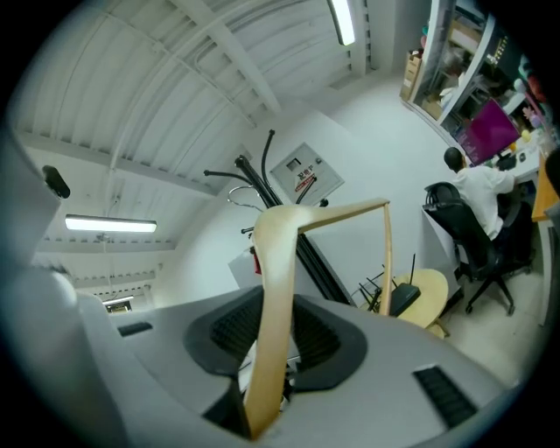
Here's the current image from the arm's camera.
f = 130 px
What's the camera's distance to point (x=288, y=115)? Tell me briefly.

Its depth is about 1.330 meters.

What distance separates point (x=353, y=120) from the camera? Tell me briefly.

Its depth is about 1.093 meters.

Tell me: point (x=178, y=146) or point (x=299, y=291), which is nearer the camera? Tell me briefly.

Point (x=299, y=291) is the nearer one.

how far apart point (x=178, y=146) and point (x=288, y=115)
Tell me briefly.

Around 1.339 meters.

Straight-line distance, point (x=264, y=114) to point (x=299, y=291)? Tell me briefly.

Approximately 2.021 meters.

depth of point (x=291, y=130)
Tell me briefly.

1.291 meters, roughly.

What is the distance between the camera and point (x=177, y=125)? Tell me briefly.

I'd say 0.998 meters.

